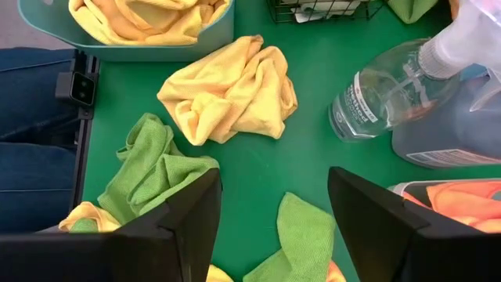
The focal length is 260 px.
> To get to the yellow towel at (227, 96), must the teal basket at (45, 14) move right or left in the picture?
right
> In the image, should the yellow towel at (227, 96) move up or down to reach the teal basket at (45, 14)?
up
> Which direction in the image, down or up, should the green towel at (298, 263) be moved toward the yellow towel at (227, 96)?
up
> The green towel at (298, 263) doesn't move. Which way, right or left, does the teal basket at (45, 14) need to travel in the image to reach it?
right
